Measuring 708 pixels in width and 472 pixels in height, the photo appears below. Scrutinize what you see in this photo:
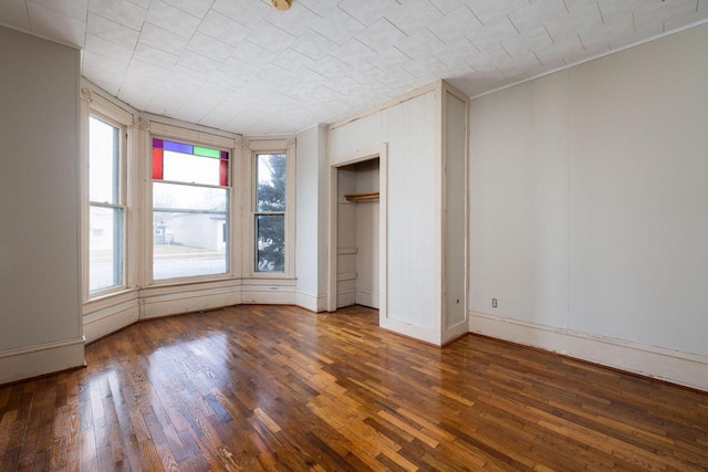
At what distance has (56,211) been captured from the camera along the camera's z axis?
9.05 feet

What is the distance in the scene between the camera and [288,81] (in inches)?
136

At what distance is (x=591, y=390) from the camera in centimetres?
248

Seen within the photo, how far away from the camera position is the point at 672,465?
5.59 feet

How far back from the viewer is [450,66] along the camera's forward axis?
3.13m

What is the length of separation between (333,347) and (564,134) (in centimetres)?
330

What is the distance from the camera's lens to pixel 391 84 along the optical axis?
352 cm

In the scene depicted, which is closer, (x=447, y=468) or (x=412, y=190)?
(x=447, y=468)

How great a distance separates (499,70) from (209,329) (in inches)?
178

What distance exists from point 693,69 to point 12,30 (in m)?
5.57

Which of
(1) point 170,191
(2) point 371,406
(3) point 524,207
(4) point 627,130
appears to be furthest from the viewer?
(1) point 170,191

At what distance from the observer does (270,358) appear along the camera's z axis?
3096 mm

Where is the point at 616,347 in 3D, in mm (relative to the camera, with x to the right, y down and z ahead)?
(2415, 1027, 2852)

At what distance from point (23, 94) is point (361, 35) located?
288 centimetres

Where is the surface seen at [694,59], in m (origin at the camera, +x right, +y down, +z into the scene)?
(2.76, -1.43, 2.51)

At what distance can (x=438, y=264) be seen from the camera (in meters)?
3.46

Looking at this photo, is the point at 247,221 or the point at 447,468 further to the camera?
the point at 247,221

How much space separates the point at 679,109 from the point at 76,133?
5.27 m

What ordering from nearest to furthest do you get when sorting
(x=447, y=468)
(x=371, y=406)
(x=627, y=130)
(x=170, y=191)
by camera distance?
(x=447, y=468) → (x=371, y=406) → (x=627, y=130) → (x=170, y=191)

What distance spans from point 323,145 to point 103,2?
297cm

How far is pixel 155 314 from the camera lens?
177 inches

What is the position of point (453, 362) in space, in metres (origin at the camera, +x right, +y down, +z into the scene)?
(0.97, 1.23, 3.04)

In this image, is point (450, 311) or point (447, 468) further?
point (450, 311)
